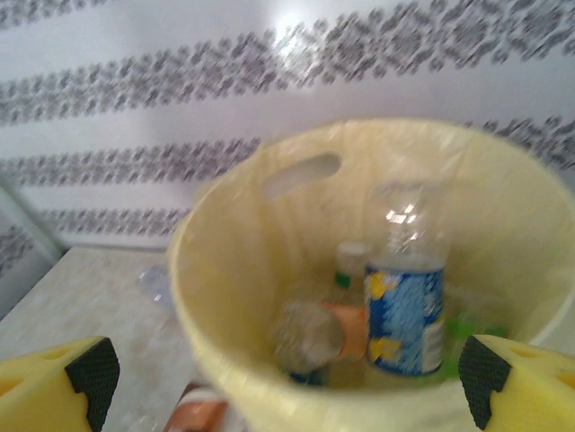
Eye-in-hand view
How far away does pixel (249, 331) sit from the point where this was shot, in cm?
Approx. 32.4 centimeters.
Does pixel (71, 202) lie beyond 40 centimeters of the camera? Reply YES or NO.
YES.
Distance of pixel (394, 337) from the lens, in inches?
Approx. 9.9 inches.
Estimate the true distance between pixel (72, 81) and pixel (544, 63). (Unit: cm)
Approx. 60.7 centimeters.
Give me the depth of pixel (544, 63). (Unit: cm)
Approx. 34.7 centimeters.
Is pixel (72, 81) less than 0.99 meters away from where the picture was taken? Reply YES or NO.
YES.
